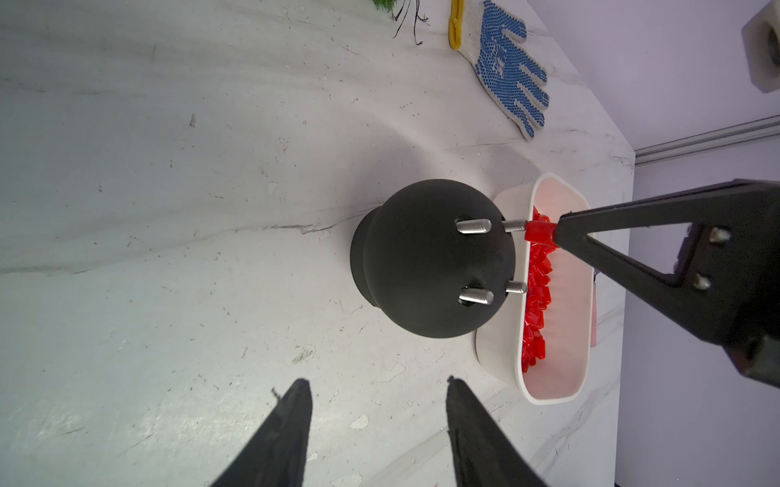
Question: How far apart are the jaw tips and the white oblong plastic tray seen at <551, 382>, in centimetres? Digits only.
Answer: 35.5

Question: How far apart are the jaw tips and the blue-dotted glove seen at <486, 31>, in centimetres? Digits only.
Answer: 42.9

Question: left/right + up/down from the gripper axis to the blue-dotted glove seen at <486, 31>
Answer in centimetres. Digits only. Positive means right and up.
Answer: [13.5, 15.5]

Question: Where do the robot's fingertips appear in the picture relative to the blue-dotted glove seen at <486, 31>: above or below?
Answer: below

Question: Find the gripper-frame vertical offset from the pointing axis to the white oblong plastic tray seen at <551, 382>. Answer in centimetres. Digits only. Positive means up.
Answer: -22.3

